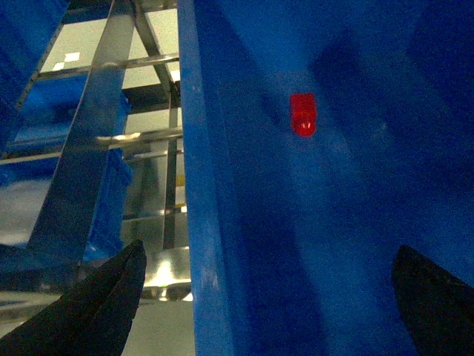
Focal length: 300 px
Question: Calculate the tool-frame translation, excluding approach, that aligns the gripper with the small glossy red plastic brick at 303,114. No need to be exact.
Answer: Right 0.07 m, down 0.05 m

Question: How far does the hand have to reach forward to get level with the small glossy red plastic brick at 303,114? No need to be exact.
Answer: 0.31 m

